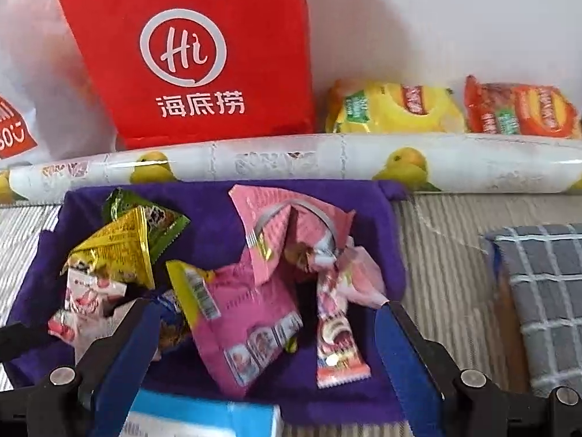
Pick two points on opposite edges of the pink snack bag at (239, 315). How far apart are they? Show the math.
True size ≈ 7.5 cm
Opposite edges: (192, 334), (293, 294)
Apparent size = √((293 - 192)² + (334 - 294)²) = 109 px
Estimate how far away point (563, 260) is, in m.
0.236
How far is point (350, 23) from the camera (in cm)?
37.8
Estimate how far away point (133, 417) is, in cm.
18.4
